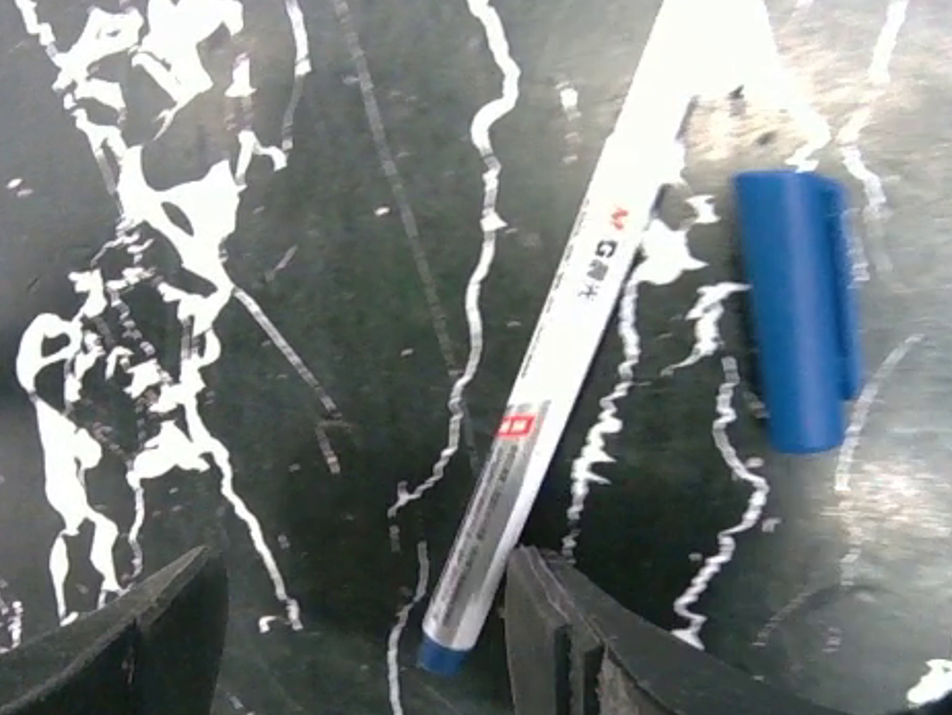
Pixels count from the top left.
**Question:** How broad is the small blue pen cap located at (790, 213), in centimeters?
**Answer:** 1.5 centimeters.

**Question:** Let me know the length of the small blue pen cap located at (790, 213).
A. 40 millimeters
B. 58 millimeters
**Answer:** A. 40 millimeters

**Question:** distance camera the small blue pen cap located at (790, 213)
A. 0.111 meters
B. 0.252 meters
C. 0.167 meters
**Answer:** A. 0.111 meters

